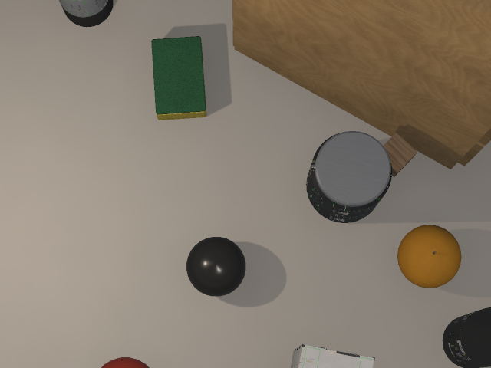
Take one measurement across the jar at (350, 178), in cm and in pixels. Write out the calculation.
Actual size ≈ 8.6 cm
Opposite edges: (316, 152), (379, 200)
Size in the image = √((379 - 316)² + (200 - 152)²) = 79 px
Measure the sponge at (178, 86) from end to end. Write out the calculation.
Actual size ≈ 9.3 cm
Opposite edges: (175, 37), (181, 118)
Size in the image = √((181 - 175)² + (118 - 37)²) = 81 px
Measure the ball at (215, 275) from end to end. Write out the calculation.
Actual size ≈ 6.5 cm
Opposite edges: (215, 237), (215, 296)
Size in the image = 296 - 237 = 59 px
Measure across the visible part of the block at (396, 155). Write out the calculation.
Actual size ≈ 3.3 cm
Opposite edges: (385, 144), (405, 164)
Size in the image = √((405 - 385)² + (164 - 144)²) = 28 px
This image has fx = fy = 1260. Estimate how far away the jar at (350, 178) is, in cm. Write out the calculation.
Depth = focal length · actual size / size in the image = 1260 · 8.6 / 79 = 137.2 cm
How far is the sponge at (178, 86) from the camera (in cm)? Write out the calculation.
Depth = focal length · actual size / size in the image = 1260 · 9.3 / 81 = 144.7 cm
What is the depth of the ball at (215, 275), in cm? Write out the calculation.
Depth = focal length · actual size / size in the image = 1260 · 6.5 / 59 = 138.8 cm
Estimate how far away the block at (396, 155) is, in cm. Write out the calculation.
Depth = focal length · actual size / size in the image = 1260 · 3.3 / 28 = 148.5 cm
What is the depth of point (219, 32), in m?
1.485
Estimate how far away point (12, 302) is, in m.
1.432
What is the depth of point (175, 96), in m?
1.433
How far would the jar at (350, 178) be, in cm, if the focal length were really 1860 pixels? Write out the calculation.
Depth = focal length · actual size / size in the image = 1860 · 8.6 / 79 = 202.5 cm
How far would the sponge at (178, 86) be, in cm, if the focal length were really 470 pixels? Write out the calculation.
Depth = focal length · actual size / size in the image = 470 · 9.3 / 81 = 54.0 cm
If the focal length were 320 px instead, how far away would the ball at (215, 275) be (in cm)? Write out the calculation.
Depth = focal length · actual size / size in the image = 320 · 6.5 / 59 = 35.3 cm
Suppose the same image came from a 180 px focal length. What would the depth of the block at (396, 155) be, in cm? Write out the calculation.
Depth = focal length · actual size / size in the image = 180 · 3.3 / 28 = 21.2 cm
